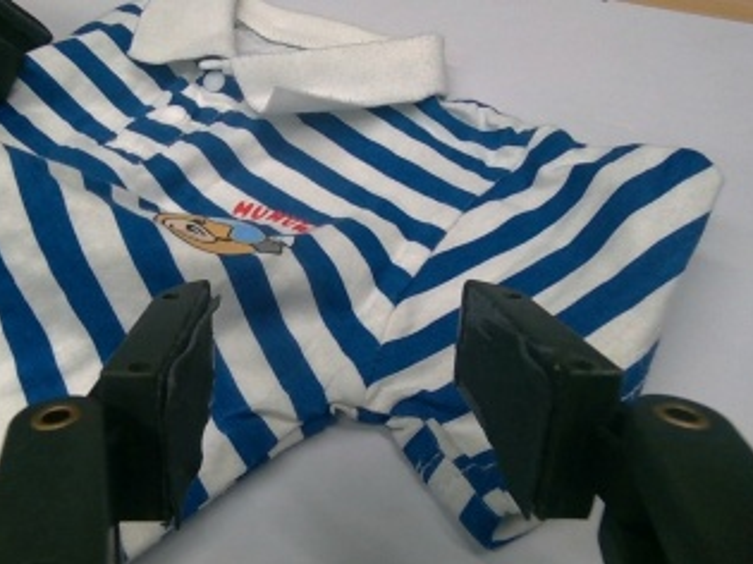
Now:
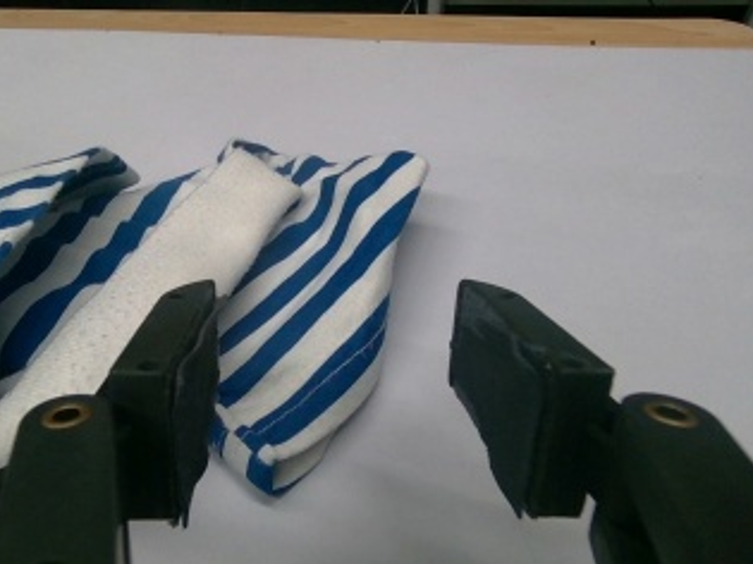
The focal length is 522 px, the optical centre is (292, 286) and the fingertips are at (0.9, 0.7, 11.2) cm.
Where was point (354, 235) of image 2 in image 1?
[621, 248]
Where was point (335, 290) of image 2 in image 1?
[595, 313]
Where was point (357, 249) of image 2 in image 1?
[626, 269]
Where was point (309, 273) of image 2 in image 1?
[542, 279]
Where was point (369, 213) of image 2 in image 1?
[647, 227]
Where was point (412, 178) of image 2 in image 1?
[706, 194]
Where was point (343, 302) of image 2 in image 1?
[605, 333]
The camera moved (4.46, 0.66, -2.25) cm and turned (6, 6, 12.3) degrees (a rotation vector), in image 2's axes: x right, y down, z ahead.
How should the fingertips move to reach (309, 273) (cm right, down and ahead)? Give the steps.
Match in image 1: (542, 279)
Lens distortion: small
Corrected for the turn = (542, 279) rotated by (-6, -6, -12.3) degrees = (477, 287)
Shift in x = 477 - 309 = 168 px
Pixels from centre = 477 - 292 = 185 px
Depth = (focal length * move right - pixels from centre * move ahead) / shift = (522 * 4.46 - 185 * (-2.25)) / 168 = (2328.12 - (-416.25)) / 168 = 2744.37 / 168 = 16.3 cm
Right of the camera = (x - centre x) * depth / focal length = (309 - 292) * 16.3 / 522 = 0.5 cm
Down from the camera = (y - centre y) * depth / focal length = (273 - 286) * 16.3 / 522 = -0.4 cm
Offset = (right, down, depth) - fingertips = (0.5, -0.4, 16.3) - (0.9, 0.7, 11.2) = (-0.4, -1.1, 5.1) cm
Is that point where the fingertips would close? no
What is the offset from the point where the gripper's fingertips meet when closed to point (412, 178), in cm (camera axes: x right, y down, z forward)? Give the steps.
Match in image 1: (706, 194)
Lens distortion: small
Corrected for the turn = (706, 194) rotated by (-6, -6, -12.3) degrees = (597, 181)
Shift in x = 597 - 412 = 185 px
Pixels from centre = 597 - 292 = 305 px
Depth = (focal length * move right - pixels from centre * move ahead) / shift = (522 * 4.46 - 305 * (-2.25)) / 185 = (2328.12 - (-686.25)) / 185 = 3014.37 / 185 = 16.3 cm
Right of the camera = (x - centre x) * depth / focal length = (412 - 292) * 16.3 / 522 = 3.7 cm
Down from the camera = (y - centre y) * depth / focal length = (178 - 286) * 16.3 / 522 = -3.4 cm
Offset = (right, down, depth) - fingertips = (3.7, -3.4, 16.3) - (0.9, 0.7, 11.2) = (2.8, -4.1, 5.1) cm
Is that point where the fingertips would close? no
